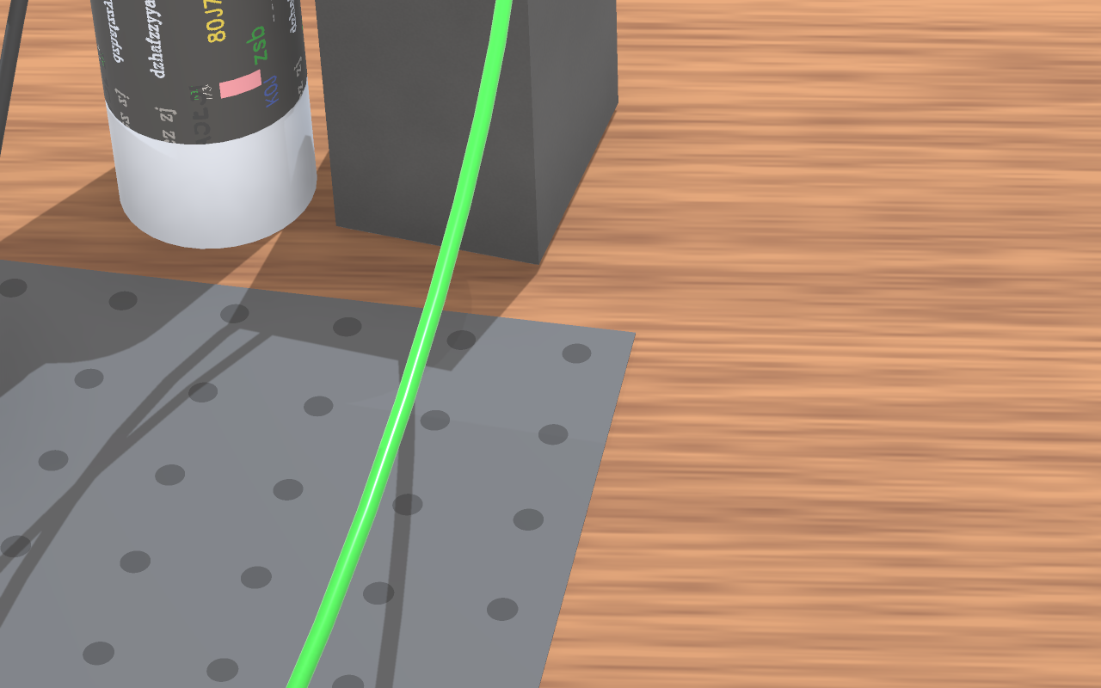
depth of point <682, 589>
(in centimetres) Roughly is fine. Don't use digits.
Ninety-two centimetres.
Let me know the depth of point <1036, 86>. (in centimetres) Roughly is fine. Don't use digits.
One hundred eight centimetres.
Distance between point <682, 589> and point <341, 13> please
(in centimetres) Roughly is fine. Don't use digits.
Nineteen centimetres.
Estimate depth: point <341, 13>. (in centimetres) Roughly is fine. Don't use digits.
Ninety-eight centimetres.
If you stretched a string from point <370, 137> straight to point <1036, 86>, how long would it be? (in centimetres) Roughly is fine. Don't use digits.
Twenty-two centimetres.
